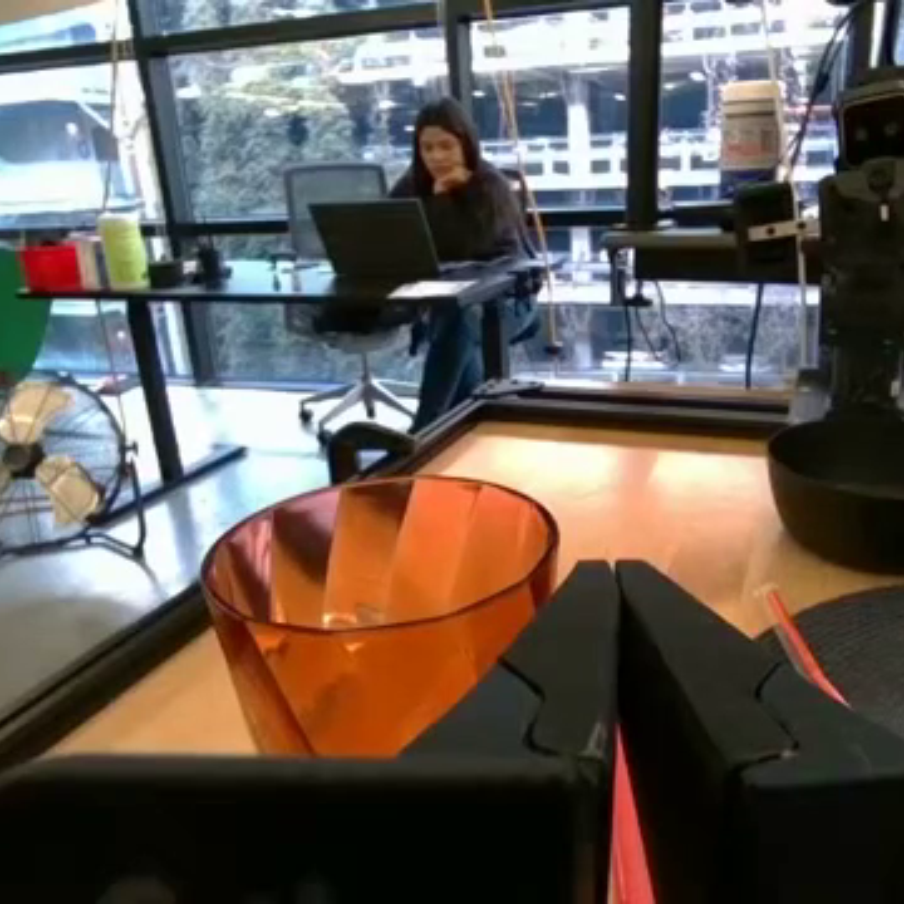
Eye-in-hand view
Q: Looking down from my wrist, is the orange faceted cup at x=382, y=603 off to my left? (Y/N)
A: Y.
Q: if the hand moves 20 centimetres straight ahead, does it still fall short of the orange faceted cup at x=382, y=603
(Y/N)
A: N.
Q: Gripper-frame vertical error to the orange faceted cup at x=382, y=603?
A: Down 4.4 centimetres.
